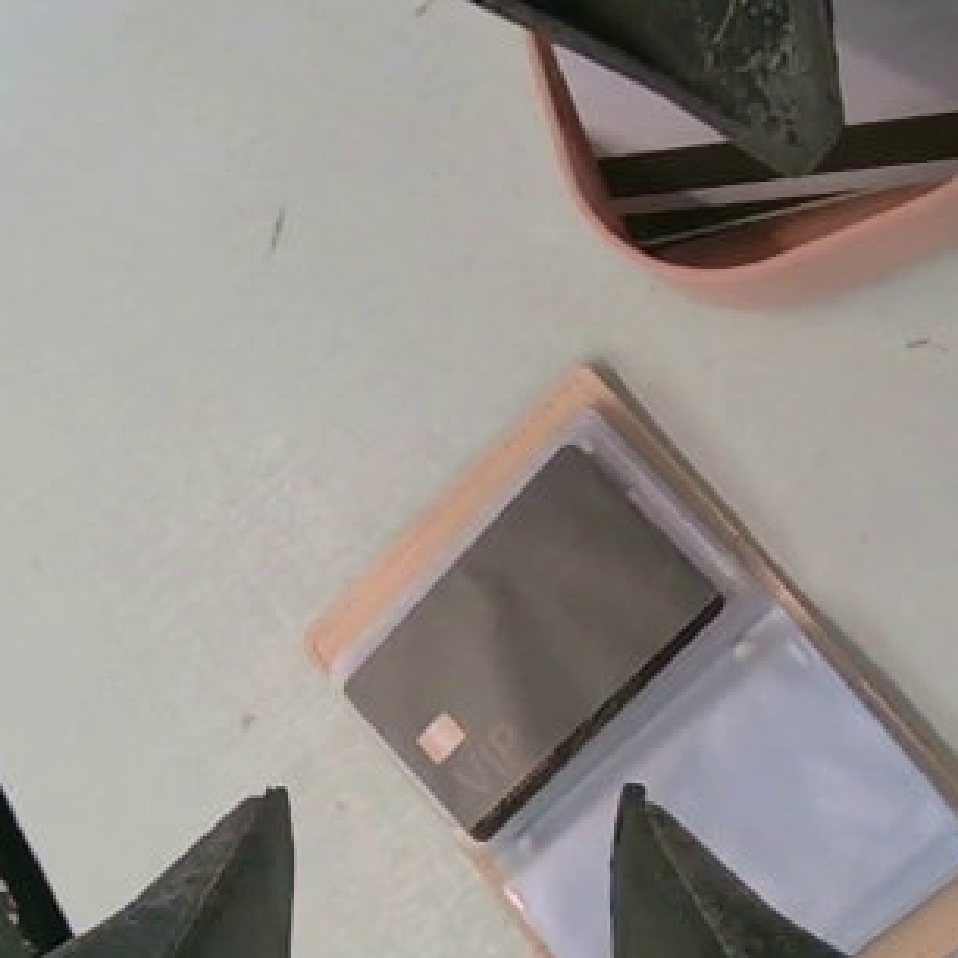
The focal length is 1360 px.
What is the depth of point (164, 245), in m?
0.382
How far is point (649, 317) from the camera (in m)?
0.323
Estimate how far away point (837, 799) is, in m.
0.297
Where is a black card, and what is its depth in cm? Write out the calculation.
Location: (565, 608)
Endpoints: (408, 762), (649, 521)
Size in pixels = √((649 − 408)² + (762 − 521)²) = 341 px
Real size ≈ 8.4 cm
Depth = focal length × real size ÷ size in pixels = 1360 × 8.4 ÷ 341 = 33.5 cm
